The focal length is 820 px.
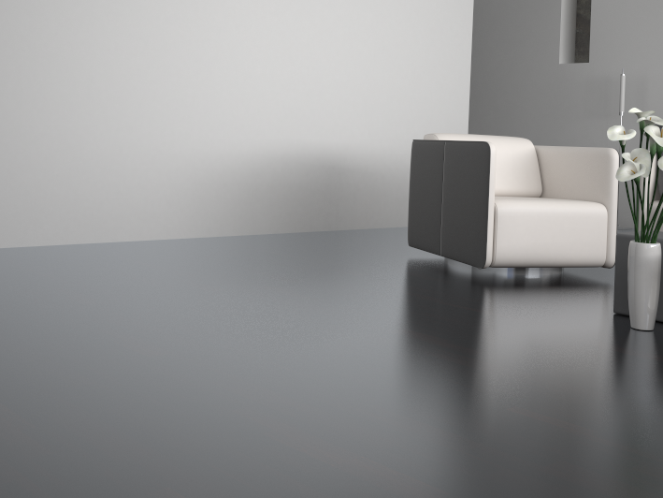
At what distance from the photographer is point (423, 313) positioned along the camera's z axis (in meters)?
3.15

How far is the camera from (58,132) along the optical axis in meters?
4.34

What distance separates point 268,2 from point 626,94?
3.71 m

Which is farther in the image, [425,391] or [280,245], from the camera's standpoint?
[280,245]

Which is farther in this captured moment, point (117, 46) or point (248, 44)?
point (248, 44)

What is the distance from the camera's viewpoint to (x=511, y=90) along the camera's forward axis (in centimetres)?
814

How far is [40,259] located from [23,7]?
1.32m

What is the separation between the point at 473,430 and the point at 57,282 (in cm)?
207

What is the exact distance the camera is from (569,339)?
284 cm

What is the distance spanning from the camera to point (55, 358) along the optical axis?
2.27m

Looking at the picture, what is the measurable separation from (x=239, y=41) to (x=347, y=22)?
990mm

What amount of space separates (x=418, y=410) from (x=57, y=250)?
2783 millimetres

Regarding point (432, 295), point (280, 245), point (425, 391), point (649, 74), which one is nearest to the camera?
point (425, 391)

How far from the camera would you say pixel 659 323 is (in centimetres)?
319

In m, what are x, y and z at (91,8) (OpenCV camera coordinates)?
(-1.32, -1.30, 4.36)

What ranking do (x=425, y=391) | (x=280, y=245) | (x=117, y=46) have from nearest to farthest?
(x=425, y=391) < (x=117, y=46) < (x=280, y=245)

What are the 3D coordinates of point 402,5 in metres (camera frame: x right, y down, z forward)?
(0.55, -1.85, 6.11)

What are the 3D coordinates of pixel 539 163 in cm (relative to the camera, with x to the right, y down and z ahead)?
(120, -49, 475)

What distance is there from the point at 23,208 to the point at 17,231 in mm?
123

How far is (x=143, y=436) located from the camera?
1.75 metres

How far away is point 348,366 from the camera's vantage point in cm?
236

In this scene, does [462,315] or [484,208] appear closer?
[462,315]

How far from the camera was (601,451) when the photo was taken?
181 cm
